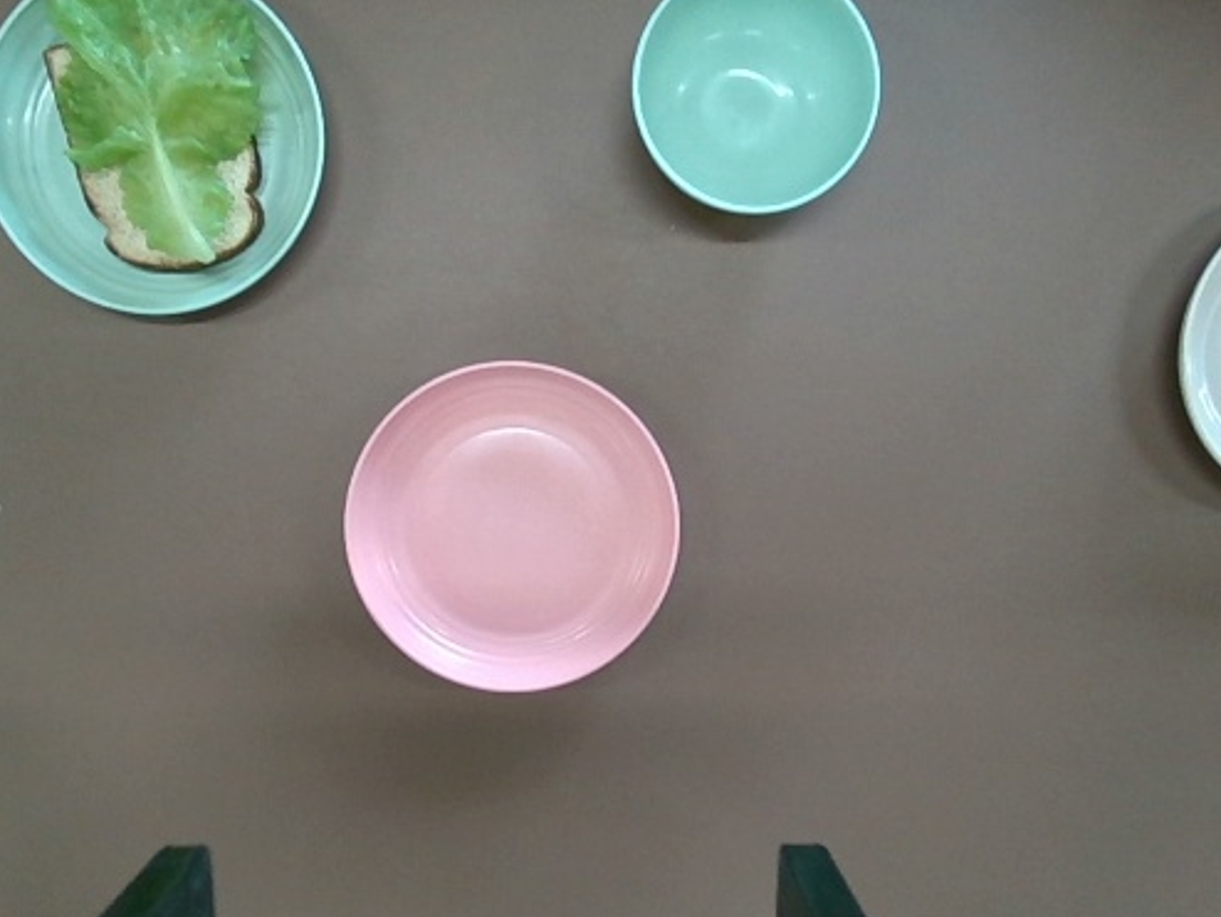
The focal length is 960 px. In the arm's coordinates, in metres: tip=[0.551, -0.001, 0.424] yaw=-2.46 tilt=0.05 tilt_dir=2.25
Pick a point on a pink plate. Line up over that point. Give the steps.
Pink plate: pixel (515, 527)
Spot straight below the gripper: (542, 510)
Gap right in the picture ≈ -0.017 m
Gap up in the picture ≈ -0.010 m
Picture right, in the arm's axes = (cos(yaw), sin(yaw)) = (cos(-2.46), sin(-2.46)) = (-0.777, -0.630)
Picture up, in the arm's axes = (-sin(yaw), cos(yaw)) = (0.630, -0.777)
Move = gap right × picture right + gap up × picture up = -0.017 × (-0.777, -0.630) + (-0.010) × (0.630, -0.777) = (0.007, 0.018) m
Goal = tip + move = (0.551, -0.001) + (0.007, 0.018) = (0.558, 0.017) m
Length of the move = √(0.007² + 0.018²) = 0.019 m
Lined up before moving (within 0.02 m)? 0.019 < 0.02, so yes
